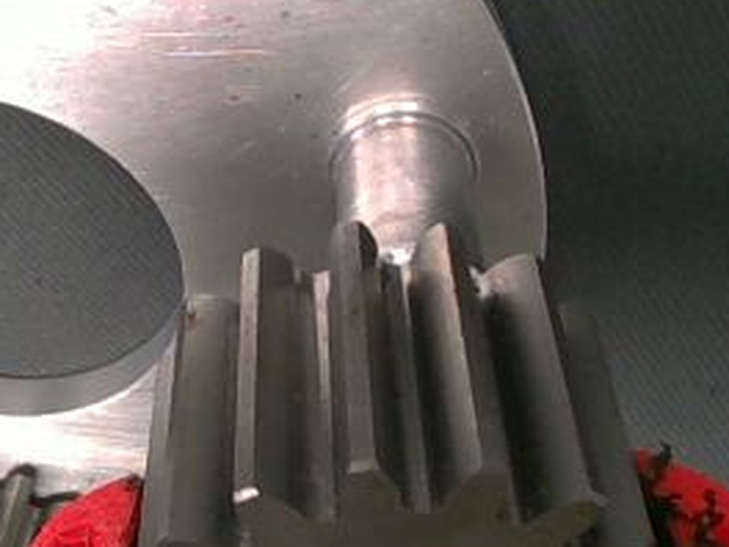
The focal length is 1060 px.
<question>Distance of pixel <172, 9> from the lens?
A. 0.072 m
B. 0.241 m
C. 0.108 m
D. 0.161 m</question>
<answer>C</answer>
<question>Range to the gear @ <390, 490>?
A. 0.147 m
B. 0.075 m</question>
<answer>B</answer>
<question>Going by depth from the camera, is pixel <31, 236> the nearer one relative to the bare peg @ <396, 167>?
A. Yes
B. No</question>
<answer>B</answer>
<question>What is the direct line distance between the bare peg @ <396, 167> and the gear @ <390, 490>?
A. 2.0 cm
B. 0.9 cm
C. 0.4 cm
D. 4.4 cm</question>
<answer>D</answer>
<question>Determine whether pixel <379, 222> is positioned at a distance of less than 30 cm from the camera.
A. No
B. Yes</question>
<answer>B</answer>
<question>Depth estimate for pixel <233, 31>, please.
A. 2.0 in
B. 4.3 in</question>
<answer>B</answer>
